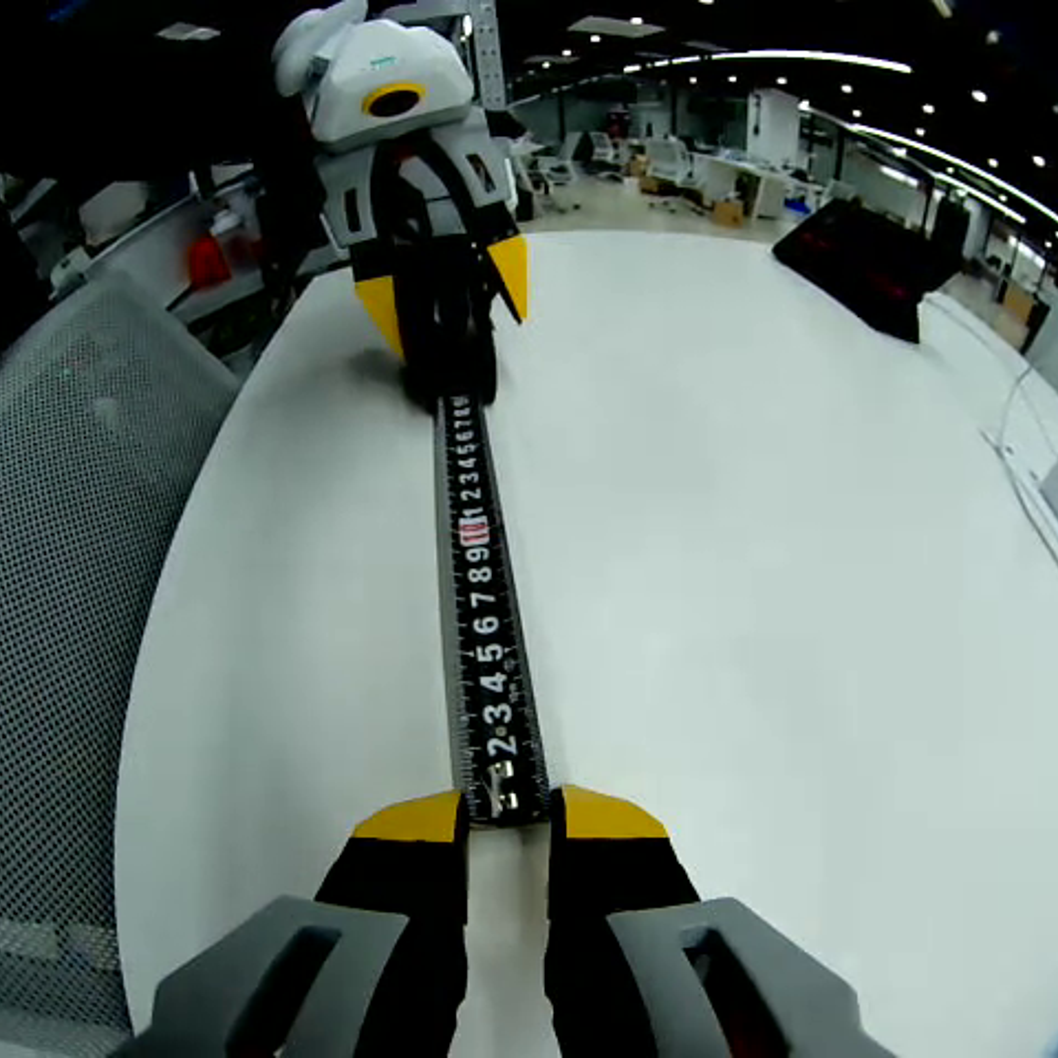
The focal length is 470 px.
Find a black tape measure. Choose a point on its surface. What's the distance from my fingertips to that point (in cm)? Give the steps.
Where the fingertips would meet: at (521, 775), depth ≈ 12.5 cm
Black tape measure: at (501, 776), depth ≈ 11.8 cm
Ahead = object depth - fingertip depth = 11.8 - 12.5 = -0.7 cm
Right of the fingertips ≈ -0.6 cm
Down from the fingertips ≈ -0.3 cm
Straight-line distance = sqrt(ahead^2 + right^2 + down^2) = sqrt((-0.7)^2 + (-0.6)^2 + (-0.3)^2) = 1.0 cm
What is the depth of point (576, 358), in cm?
25.6
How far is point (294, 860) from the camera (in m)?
0.115
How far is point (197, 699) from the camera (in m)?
0.149
